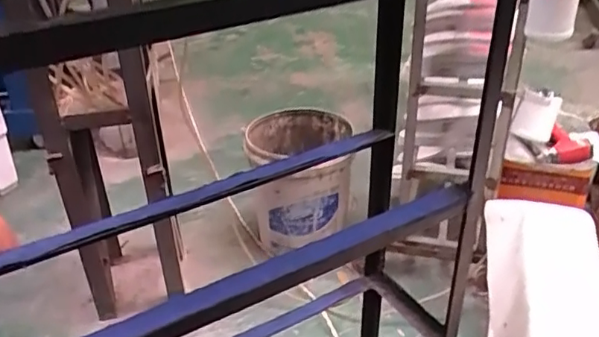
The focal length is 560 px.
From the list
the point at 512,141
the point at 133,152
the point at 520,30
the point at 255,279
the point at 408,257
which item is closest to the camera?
the point at 255,279

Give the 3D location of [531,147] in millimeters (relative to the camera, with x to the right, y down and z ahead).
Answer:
(599, -53, 1451)

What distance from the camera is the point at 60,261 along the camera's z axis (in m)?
1.43

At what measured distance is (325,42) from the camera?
2.82 meters

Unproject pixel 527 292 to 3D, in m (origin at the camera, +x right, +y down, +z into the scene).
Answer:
(0.426, 0.232, 1.053)

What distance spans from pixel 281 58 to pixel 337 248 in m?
2.39

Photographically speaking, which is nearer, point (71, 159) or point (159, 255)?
point (71, 159)

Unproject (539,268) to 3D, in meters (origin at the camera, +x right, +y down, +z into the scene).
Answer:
(0.486, 0.203, 1.141)

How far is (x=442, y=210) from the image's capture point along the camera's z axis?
2.281 ft

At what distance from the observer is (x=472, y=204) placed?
73.0 centimetres

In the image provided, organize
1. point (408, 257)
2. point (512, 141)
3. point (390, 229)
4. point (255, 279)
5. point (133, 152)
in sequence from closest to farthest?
1. point (255, 279)
2. point (390, 229)
3. point (512, 141)
4. point (408, 257)
5. point (133, 152)

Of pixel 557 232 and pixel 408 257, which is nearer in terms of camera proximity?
pixel 557 232

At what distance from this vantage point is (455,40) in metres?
1.37

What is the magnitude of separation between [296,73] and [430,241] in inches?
62.83

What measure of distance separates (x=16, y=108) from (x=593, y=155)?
1.89 m

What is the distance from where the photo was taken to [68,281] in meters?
1.47

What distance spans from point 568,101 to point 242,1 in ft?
7.42

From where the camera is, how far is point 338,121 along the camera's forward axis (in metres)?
1.62

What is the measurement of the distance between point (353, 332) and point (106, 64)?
89.2 centimetres

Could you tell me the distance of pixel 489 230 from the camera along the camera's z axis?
1356 millimetres

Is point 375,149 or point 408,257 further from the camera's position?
point 408,257

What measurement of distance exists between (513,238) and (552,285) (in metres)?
0.19

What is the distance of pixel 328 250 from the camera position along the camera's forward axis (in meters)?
0.63
